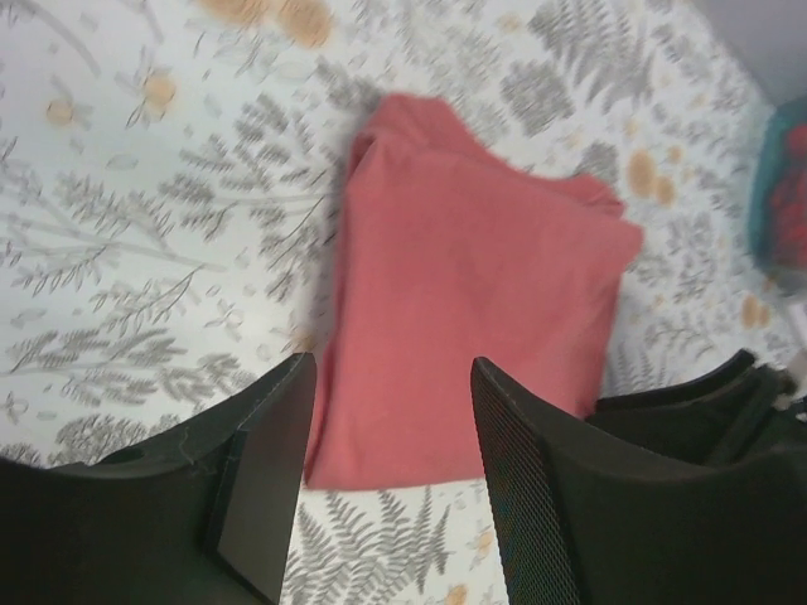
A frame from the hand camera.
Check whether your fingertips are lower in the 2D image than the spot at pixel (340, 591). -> No.
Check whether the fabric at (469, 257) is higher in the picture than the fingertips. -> Yes.
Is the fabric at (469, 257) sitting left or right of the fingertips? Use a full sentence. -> Relative to the gripper, the fabric at (469, 257) is on the right.
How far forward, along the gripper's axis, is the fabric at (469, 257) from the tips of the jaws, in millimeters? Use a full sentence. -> Counting only the direction the gripper points, the fabric at (469, 257) is ahead of the jaw tips by 142 millimeters.
